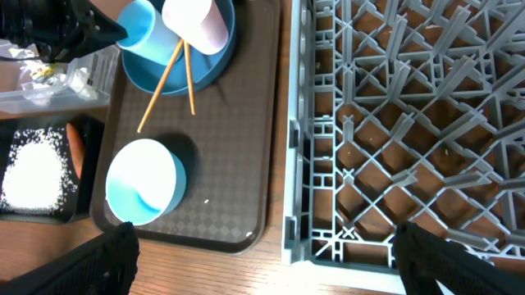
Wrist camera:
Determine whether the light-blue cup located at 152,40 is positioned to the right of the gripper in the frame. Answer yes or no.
No
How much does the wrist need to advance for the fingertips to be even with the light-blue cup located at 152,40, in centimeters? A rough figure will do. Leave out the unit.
35
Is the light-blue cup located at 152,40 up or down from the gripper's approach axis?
up
